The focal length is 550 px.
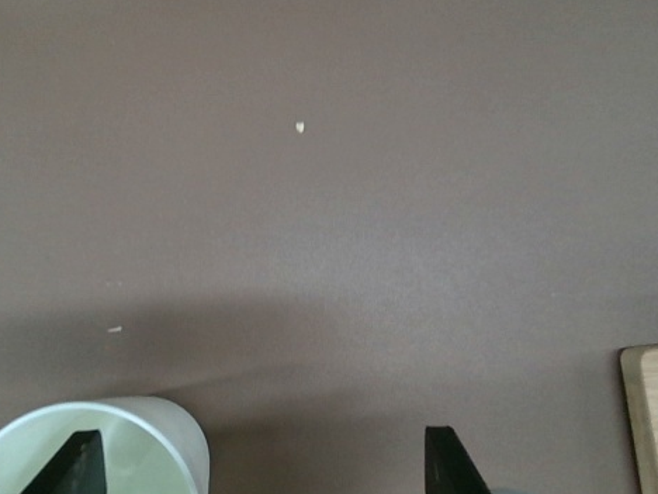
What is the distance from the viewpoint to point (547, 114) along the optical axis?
0.268m

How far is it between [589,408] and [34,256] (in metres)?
0.263

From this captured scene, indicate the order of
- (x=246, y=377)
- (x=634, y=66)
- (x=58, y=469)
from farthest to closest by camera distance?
1. (x=634, y=66)
2. (x=246, y=377)
3. (x=58, y=469)

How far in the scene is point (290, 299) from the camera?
24.9cm

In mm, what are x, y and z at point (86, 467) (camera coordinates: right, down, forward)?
(-62, 56, 135)

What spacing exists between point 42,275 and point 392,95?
0.608 ft

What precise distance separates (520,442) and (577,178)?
126mm

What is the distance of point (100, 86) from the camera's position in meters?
0.256

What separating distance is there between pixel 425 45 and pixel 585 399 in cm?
18.2

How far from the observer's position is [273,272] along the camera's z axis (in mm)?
250

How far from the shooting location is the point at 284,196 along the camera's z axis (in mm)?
255

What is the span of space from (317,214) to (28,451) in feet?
0.488

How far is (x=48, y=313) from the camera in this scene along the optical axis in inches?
9.48

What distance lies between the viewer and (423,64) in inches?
10.54

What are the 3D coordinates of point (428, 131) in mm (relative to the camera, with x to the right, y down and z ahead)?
(47, -55, 263)

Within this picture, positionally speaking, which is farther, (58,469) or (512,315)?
(512,315)

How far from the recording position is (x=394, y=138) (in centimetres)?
26.2

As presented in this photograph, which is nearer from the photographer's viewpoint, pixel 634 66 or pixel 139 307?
pixel 139 307

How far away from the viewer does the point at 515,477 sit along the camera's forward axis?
24.5cm

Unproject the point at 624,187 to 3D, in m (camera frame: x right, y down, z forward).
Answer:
(0.141, -0.028, 0.266)

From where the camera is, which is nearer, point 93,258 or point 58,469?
point 58,469

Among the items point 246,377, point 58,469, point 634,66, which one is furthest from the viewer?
point 634,66

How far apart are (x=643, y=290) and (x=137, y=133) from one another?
0.818 ft
